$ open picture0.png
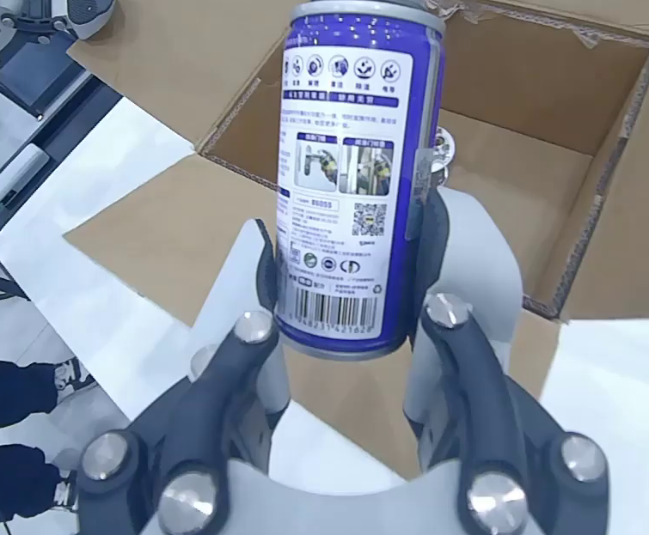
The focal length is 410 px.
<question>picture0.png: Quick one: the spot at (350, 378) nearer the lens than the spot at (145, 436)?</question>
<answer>no</answer>
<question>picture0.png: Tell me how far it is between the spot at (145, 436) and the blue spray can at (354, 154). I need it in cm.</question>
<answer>roughly 6.8cm</answer>
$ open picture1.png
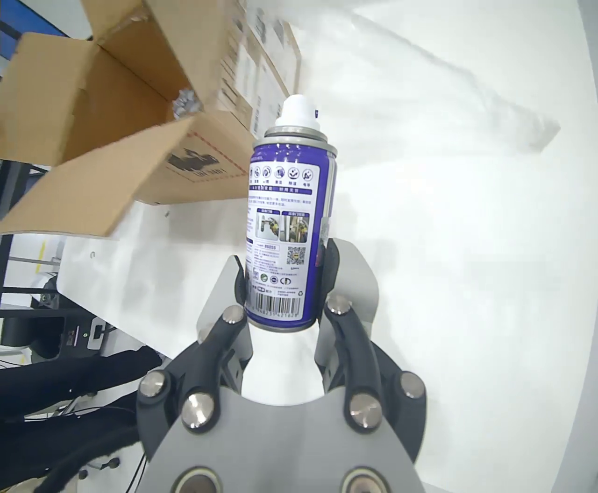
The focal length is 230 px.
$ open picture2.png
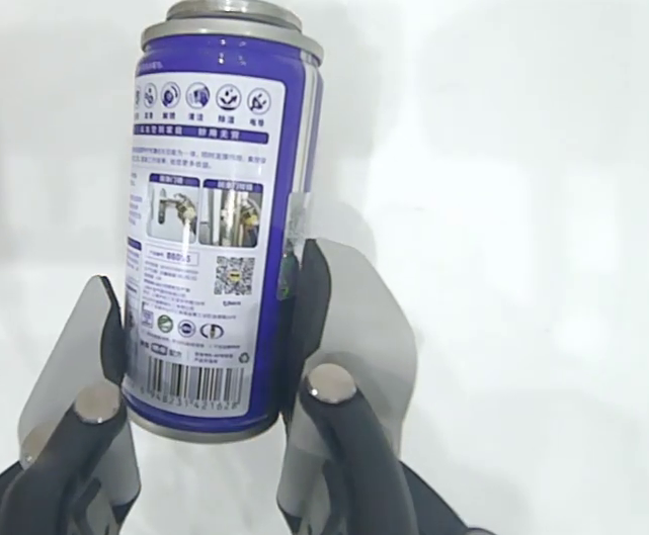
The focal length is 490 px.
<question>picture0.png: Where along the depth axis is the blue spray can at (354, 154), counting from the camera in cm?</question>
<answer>roughly 9.4cm</answer>
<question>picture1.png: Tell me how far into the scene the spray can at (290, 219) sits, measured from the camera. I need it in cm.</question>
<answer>roughly 9.6cm</answer>
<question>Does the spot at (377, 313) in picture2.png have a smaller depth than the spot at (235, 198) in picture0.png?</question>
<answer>yes</answer>
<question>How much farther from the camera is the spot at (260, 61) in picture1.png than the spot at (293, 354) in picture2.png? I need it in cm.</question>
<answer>13.5cm</answer>
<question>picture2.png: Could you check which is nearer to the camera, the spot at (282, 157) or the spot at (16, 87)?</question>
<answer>the spot at (282, 157)</answer>
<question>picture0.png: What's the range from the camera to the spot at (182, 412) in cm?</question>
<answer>roughly 7.6cm</answer>
